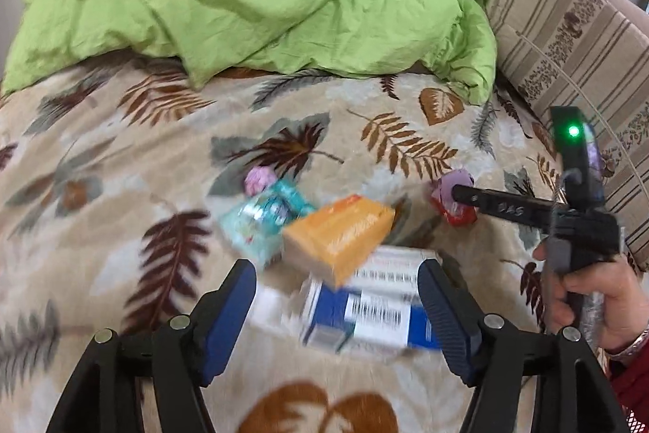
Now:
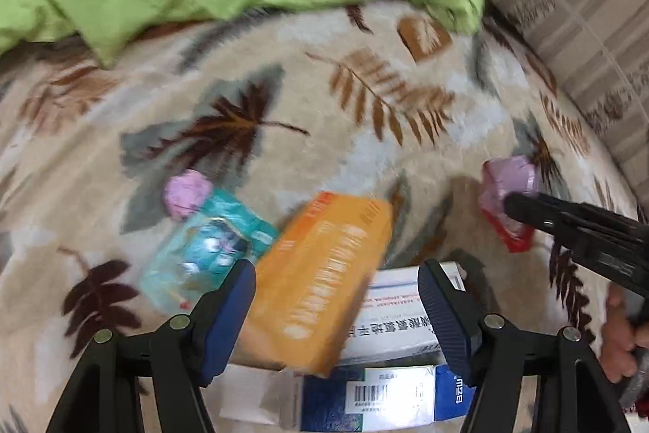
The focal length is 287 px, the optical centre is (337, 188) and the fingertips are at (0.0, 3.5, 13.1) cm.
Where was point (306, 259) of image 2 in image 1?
[339, 221]
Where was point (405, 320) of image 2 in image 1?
[393, 275]
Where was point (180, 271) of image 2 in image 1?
[249, 221]
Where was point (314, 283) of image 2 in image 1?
[342, 234]
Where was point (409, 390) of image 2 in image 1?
[391, 315]
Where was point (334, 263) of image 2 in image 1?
[355, 229]
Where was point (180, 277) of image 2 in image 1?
[249, 225]
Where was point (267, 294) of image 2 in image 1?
[317, 228]
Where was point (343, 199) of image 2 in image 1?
[364, 200]
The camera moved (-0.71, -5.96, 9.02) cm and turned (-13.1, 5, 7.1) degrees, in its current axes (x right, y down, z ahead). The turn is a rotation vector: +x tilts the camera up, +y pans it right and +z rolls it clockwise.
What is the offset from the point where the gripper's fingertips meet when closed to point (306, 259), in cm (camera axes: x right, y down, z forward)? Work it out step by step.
In image 1: (339, 221)
Lens distortion: small
Without the rotation = (339, 221) rotated by (13.1, -5, -7.1) degrees = (314, 156)
Disparity in y = 156 − 259 = -103 px
Pixels from centre = 156 − 188 = -32 px
Depth = (focal length × move down − pixels from centre × move ahead) ÷ disparity = (287 × (-5.96) − (-32) × 9.02) ÷ (-103) = (-1710.52 − (-288.64)) ÷ (-103) = -1421.88 ÷ (-103) = 13.8 cm
Right of the camera = (x − centre x) × depth ÷ focal length = (306 − 337) × 13.8 ÷ 287 = -1.5 cm
Down from the camera = (y − centre y) × depth ÷ focal length = (259 − 188) × 13.8 ÷ 287 = 3.4 cm
From the fingertips = (right, down, depth) − fingertips = (-1.5, 3.4, 13.8) − (0.0, 3.5, 13.1) = (-1.5, -0.1, 0.7) cm
Between the fingers? maybe
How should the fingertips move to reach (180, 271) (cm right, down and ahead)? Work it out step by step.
In image 1: (249, 221)
Lens distortion: too large to triangulate
Depth by eye ≈ 13.0 cm
Right of the camera ≈ -8.3 cm
Down from the camera ≈ 4.4 cm
From the fingertips = (right, down, depth) − fingertips = (-8.3, 4.4, 13.0) − (0.0, 3.5, 13.1) = (-8.3, 0.9, -0.1) cm
Between the fingers? no
